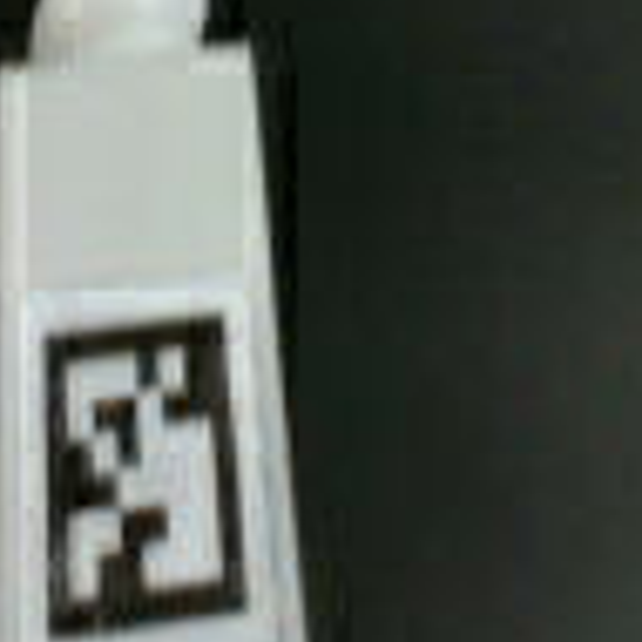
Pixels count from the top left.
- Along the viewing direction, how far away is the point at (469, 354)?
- 15.4 centimetres
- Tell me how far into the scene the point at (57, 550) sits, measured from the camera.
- 10.3 centimetres
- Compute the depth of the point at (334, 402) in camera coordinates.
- 14.8 centimetres
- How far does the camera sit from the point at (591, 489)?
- 14.9 centimetres
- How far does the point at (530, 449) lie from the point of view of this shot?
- 15.0 centimetres
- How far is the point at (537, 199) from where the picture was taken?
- 16.3 centimetres
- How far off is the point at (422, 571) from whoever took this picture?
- 14.3 centimetres
